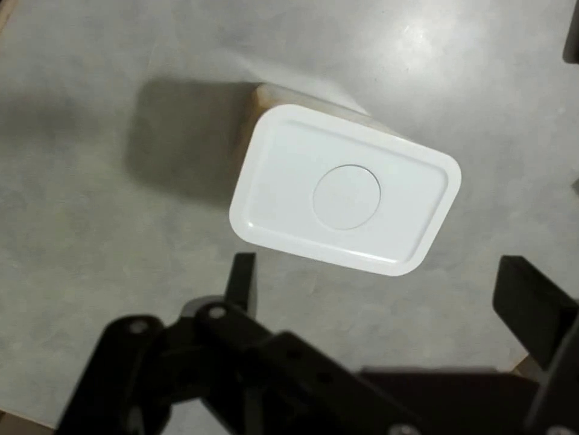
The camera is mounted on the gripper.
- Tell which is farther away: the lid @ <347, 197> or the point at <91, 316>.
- the point at <91, 316>
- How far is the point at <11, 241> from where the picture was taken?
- 18 inches
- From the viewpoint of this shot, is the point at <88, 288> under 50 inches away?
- yep
